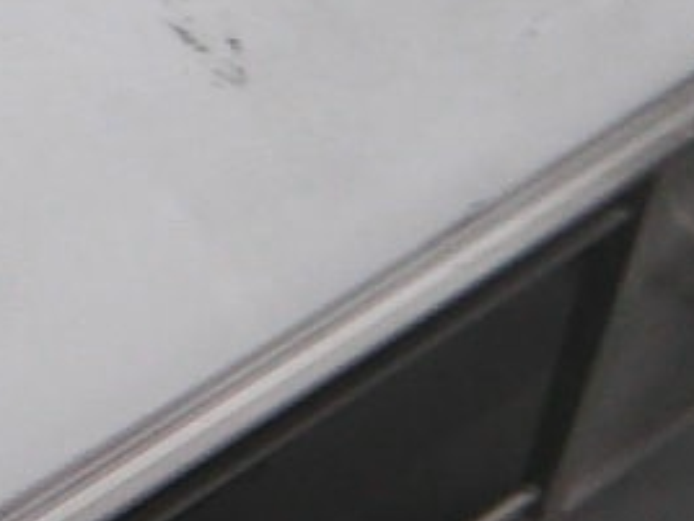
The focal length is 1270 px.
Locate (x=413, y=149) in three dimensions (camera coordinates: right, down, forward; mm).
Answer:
(18, -30, 349)

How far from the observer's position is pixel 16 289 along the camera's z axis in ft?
0.976

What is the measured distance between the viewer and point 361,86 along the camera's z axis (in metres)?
0.335

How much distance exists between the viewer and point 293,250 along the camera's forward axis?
338 millimetres

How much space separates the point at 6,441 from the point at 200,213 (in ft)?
0.244

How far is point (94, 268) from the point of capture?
12.10 inches

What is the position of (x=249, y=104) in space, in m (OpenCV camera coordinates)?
(-0.024, -0.039, 0.318)

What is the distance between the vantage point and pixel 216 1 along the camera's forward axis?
305mm

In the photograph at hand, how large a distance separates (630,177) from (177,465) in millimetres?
157

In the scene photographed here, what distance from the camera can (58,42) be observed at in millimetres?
287

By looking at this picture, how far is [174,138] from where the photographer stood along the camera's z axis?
309 mm

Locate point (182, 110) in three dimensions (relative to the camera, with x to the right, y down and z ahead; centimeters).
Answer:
(-4.0, -3.7, 30.9)

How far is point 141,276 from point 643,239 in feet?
0.903

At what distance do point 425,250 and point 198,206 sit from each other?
7.4 centimetres

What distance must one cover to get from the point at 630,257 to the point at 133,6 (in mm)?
300

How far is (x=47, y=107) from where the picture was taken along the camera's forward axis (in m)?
0.290

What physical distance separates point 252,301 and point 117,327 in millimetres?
39

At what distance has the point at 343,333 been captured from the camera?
13.71 inches
